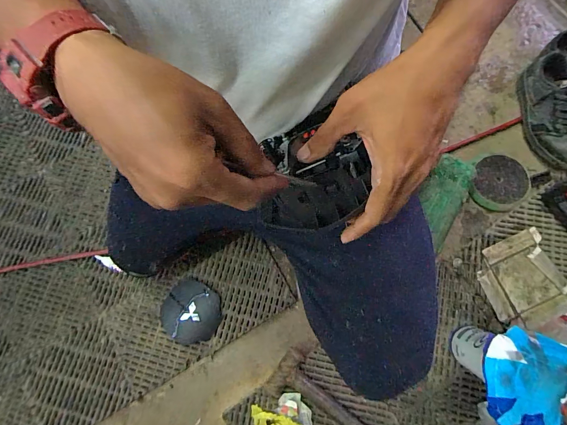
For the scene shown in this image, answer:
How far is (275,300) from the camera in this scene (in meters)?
0.719

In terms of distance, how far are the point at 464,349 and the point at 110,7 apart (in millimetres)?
712

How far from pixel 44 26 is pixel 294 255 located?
0.306 meters

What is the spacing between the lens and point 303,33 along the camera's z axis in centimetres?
24.5

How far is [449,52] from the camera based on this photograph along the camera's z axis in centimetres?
22.0

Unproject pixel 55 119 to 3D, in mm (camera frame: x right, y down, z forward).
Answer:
(-147, -61, 215)

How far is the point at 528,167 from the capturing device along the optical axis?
2.351ft

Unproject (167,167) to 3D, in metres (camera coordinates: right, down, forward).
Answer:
(-0.068, -0.027, 0.192)

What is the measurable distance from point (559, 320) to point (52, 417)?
108.9 cm

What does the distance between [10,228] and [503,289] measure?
1.168 metres

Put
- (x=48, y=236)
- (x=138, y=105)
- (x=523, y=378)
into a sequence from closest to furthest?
(x=138, y=105) < (x=523, y=378) < (x=48, y=236)

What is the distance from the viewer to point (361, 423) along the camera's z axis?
635mm

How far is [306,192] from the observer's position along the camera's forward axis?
0.298 metres

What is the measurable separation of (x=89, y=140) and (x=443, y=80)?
0.908 meters

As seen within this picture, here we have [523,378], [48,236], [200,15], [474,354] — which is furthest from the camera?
[48,236]

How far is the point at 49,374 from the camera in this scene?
74.9 cm

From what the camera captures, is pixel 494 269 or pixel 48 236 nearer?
pixel 494 269

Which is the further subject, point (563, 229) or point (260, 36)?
point (563, 229)

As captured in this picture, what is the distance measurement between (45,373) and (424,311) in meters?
0.820

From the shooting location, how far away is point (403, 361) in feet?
1.171

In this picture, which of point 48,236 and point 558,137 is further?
point 48,236

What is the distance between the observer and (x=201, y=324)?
72.2 cm

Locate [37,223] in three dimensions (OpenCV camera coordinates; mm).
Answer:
(-599, 25, 825)
